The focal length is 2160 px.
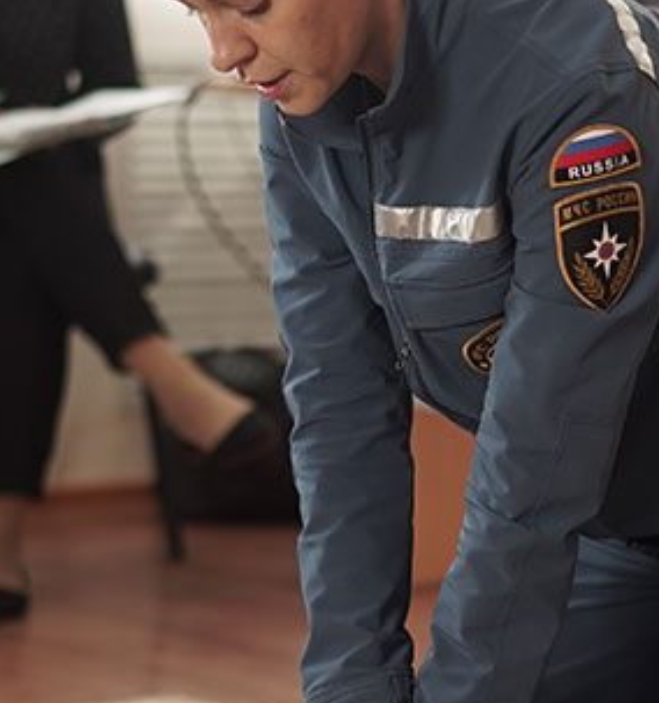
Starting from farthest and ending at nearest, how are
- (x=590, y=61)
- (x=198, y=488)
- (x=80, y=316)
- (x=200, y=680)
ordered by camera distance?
1. (x=198, y=488)
2. (x=80, y=316)
3. (x=200, y=680)
4. (x=590, y=61)

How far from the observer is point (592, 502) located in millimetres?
1399

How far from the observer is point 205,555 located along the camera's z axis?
3.51 meters

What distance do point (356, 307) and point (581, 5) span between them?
0.31 m

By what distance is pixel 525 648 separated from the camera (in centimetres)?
141

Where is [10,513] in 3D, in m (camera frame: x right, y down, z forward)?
(-0.45, 0.23, 3.10)

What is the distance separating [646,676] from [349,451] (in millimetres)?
327

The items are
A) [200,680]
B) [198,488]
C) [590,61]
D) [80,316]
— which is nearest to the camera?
[590,61]

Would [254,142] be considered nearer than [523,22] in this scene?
No

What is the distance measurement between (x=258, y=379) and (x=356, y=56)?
2.33 meters

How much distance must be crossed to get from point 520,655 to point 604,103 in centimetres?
36

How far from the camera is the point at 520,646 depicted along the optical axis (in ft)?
4.61

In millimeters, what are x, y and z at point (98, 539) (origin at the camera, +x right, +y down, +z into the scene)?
(-384, 314, 3629)

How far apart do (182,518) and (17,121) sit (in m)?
0.98

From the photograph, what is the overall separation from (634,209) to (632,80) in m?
0.08

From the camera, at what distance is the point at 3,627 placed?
297 centimetres

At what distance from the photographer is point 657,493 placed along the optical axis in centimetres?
153

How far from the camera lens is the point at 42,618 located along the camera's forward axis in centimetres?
303

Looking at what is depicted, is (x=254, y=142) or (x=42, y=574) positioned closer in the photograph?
(x=42, y=574)

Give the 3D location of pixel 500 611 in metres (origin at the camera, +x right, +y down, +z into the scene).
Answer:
(0.11, 0.17, 1.39)

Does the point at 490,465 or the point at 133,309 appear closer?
the point at 490,465

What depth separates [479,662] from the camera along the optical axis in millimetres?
1400

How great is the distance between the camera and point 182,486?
3807mm
